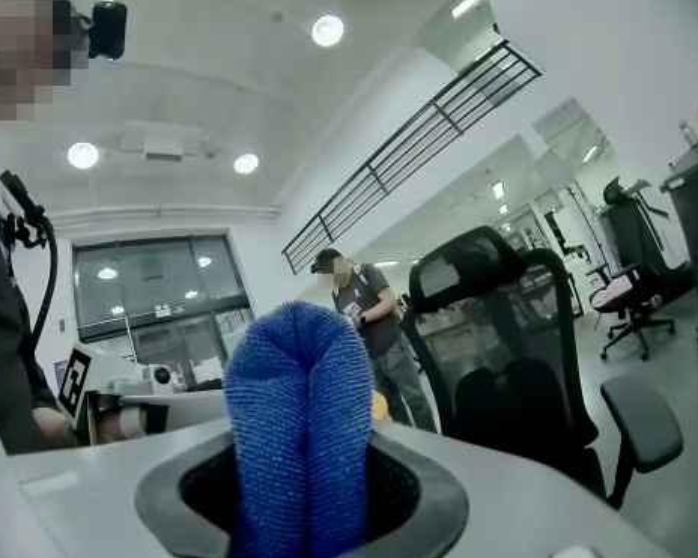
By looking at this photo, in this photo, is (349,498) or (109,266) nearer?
(349,498)

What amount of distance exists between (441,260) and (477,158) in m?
3.212

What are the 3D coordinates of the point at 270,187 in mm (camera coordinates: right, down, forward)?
(-1987, -2444, 5534)

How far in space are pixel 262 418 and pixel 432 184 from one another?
394.6 centimetres

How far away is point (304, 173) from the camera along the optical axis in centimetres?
517.2

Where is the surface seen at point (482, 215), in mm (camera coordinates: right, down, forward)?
(2962, -1412, 4810)

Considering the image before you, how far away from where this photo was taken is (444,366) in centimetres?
69.6

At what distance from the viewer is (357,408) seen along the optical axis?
0.070 meters

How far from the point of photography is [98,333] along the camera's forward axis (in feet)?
7.973

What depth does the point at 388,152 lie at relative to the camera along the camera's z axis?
12.452 feet

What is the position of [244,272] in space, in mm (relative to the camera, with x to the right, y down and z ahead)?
(-2378, -171, 4841)

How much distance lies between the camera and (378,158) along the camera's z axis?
3.959 meters

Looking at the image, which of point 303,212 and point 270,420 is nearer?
point 270,420

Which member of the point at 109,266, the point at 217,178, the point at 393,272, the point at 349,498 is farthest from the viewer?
the point at 393,272

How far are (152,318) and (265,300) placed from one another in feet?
8.005

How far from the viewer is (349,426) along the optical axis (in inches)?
2.63

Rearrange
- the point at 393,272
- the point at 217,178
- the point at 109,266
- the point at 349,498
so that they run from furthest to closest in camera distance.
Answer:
the point at 393,272 → the point at 217,178 → the point at 109,266 → the point at 349,498

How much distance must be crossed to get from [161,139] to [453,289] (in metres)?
4.778

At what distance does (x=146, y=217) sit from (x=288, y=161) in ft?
11.295

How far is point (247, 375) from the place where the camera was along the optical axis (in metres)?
0.068

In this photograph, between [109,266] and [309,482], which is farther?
[109,266]

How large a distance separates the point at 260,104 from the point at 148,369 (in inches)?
194.32

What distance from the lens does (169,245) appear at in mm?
4112
